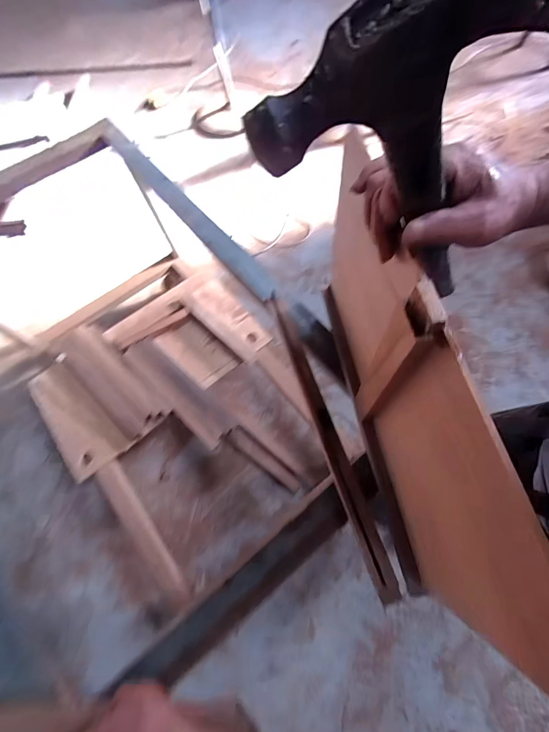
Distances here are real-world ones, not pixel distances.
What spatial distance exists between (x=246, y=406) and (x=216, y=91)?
1.970 m

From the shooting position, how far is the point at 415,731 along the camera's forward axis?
0.869m

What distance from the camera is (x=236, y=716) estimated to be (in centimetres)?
34.6

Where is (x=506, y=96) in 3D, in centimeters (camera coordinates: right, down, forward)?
(138.4, -161.0, 189.2)

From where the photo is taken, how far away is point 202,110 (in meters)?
1.991

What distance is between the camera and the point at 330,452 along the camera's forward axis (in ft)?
1.570

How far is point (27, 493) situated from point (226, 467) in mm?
807

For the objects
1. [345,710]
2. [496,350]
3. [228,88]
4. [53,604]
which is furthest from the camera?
[228,88]

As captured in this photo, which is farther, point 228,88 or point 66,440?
point 228,88

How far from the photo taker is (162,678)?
39.2cm

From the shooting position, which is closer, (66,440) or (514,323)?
(66,440)

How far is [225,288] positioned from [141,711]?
3.824 feet

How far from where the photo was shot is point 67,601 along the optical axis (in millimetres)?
1070

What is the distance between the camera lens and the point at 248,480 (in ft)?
3.863

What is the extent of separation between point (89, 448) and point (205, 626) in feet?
2.672

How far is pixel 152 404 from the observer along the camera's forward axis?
103.9 cm

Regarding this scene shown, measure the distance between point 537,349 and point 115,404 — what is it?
160.7 centimetres

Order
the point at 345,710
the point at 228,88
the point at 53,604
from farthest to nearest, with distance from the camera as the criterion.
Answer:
the point at 228,88
the point at 53,604
the point at 345,710

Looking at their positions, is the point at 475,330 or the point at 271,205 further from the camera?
the point at 271,205

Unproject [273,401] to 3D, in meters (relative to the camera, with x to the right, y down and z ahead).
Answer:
(-0.003, 0.141, 1.253)

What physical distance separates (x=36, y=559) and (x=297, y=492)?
0.951 meters

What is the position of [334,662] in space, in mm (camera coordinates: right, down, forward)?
(178, 882, 942)

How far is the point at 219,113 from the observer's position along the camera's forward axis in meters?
1.822
